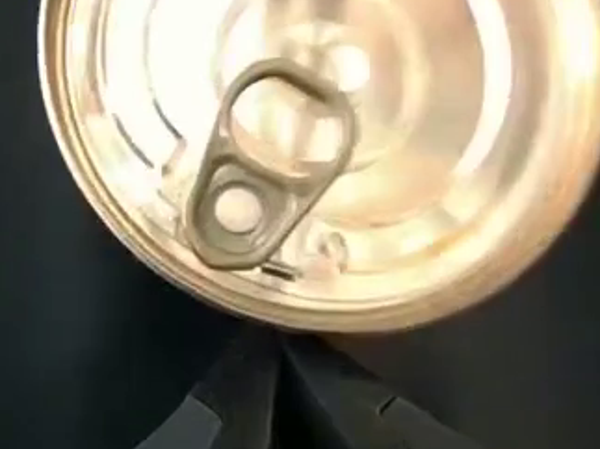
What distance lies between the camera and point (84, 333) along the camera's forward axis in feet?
0.383

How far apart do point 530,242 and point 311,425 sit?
0.050 meters

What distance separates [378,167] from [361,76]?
16mm

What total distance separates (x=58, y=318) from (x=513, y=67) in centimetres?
9.6

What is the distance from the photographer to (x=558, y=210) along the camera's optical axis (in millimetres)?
104

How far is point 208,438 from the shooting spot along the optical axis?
0.203 feet

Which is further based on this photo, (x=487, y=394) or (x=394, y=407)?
(x=487, y=394)

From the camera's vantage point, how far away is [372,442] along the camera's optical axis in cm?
6.4

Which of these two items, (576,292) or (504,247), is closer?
(504,247)

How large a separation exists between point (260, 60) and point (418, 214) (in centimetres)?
3.7

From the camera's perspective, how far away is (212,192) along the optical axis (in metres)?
0.096

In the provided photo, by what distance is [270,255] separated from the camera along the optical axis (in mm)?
98

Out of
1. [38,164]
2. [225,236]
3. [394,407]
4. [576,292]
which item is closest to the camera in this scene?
[394,407]

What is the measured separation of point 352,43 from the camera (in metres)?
0.107

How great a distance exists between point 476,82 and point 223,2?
0.149 feet

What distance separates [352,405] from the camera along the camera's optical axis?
72mm

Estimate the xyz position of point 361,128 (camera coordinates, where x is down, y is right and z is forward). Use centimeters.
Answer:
(-1.7, 1.0, 10.8)

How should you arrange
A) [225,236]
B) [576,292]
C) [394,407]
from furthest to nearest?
[576,292]
[225,236]
[394,407]

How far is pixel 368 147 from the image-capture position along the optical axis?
108 mm

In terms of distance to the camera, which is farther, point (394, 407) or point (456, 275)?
point (456, 275)

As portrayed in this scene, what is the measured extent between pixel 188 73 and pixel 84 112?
0.062 feet

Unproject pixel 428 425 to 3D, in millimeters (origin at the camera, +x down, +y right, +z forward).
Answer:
(23, 14, 69)

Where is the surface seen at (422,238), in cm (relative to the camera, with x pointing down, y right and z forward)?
(0.2, 2.0, 10.4)
